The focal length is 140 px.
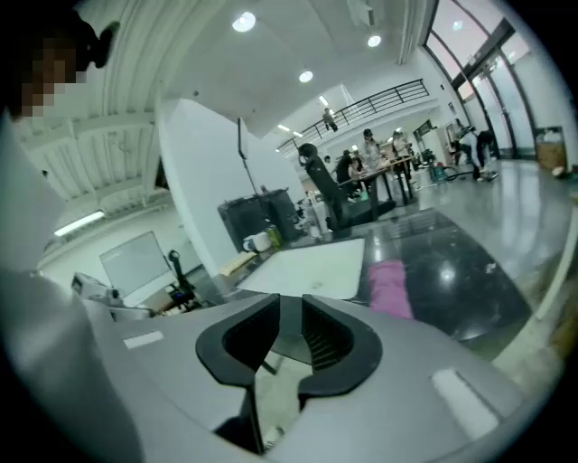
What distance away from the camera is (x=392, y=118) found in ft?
11.070

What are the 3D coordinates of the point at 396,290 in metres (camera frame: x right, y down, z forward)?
(0.159, 0.094, 0.163)

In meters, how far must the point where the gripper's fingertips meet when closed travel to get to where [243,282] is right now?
0.444

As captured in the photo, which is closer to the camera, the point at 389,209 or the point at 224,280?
the point at 224,280

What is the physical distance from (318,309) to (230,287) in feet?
1.605

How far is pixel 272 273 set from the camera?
484mm

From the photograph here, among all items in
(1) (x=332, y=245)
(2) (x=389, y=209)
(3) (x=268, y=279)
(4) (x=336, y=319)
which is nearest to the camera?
(4) (x=336, y=319)

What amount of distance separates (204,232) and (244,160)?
0.847 meters

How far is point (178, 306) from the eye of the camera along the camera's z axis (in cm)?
155.0

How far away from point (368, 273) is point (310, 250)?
1.009 feet

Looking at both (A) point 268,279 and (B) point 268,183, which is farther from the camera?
(B) point 268,183

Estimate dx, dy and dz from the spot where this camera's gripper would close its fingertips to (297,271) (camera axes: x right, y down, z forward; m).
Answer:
(0.029, 0.090, 0.326)

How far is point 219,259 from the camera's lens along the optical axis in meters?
1.045

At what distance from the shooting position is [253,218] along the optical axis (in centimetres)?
159.2

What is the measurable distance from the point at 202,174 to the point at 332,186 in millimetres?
1129

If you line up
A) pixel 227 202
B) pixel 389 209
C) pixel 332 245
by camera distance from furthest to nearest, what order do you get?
pixel 227 202 → pixel 389 209 → pixel 332 245

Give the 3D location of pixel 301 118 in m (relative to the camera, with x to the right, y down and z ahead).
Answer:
(0.426, -4.522, 4.695)

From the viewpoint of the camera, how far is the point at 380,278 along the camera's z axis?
0.657ft

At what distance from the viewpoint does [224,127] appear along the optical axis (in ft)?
7.526

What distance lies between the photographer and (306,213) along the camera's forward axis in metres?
0.614

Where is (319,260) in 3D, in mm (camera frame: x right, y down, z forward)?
(97, 112, 451)

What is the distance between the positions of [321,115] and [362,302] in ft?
21.400

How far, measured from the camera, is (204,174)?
108.0cm

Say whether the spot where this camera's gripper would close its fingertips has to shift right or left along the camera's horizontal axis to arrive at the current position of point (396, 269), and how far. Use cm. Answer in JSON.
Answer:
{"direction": "right", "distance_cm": 19.6}

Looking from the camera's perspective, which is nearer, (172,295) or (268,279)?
(268,279)

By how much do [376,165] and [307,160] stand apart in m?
2.169

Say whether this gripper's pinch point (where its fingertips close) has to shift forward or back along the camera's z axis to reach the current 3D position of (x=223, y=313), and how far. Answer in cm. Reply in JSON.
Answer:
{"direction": "back", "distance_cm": 4.1}
